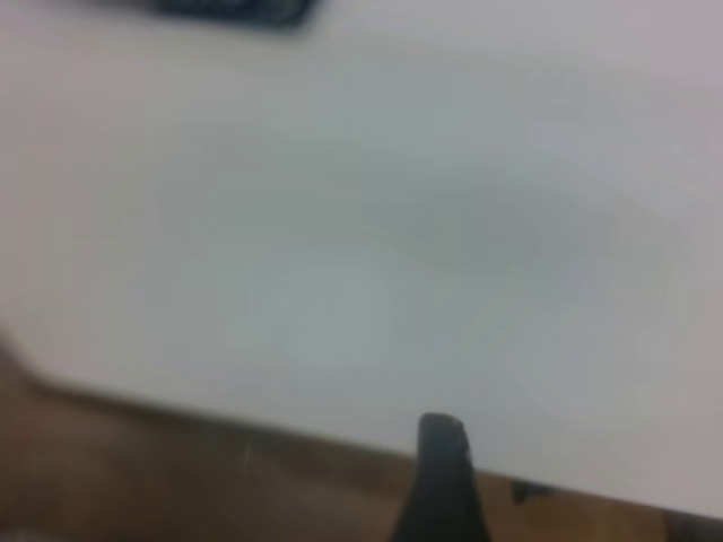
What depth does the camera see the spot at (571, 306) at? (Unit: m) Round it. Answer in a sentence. In this image, the depth of the spot at (571, 306) is roughly 0.39 m.
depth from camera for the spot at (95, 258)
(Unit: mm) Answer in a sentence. The spot at (95, 258) lies at roughly 406 mm from the camera.
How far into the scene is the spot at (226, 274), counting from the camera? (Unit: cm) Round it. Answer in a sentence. The spot at (226, 274) is at a depth of 40 cm.
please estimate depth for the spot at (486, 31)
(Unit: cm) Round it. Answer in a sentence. Seen from the camera, the spot at (486, 31) lies at a depth of 44 cm.
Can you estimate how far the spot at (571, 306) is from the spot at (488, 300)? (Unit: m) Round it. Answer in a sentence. distance from the spot at (488, 300) to the spot at (571, 306) is roughly 0.05 m
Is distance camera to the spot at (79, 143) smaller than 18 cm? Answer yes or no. No.
